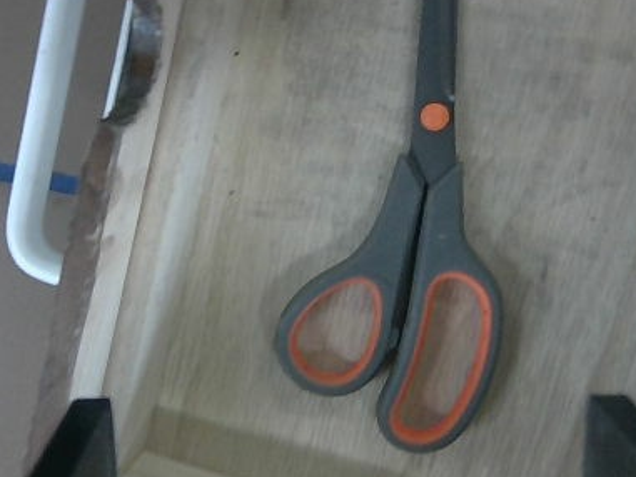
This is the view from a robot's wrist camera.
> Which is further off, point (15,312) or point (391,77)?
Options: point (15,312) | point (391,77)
point (15,312)
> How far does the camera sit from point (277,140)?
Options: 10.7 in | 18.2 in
10.7 in
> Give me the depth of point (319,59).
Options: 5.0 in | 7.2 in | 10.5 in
10.5 in
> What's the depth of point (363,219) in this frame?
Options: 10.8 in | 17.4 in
10.8 in
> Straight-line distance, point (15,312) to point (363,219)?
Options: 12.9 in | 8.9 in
8.9 in
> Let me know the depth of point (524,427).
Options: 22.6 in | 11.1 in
11.1 in
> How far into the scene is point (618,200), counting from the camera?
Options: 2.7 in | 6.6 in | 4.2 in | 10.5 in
10.5 in
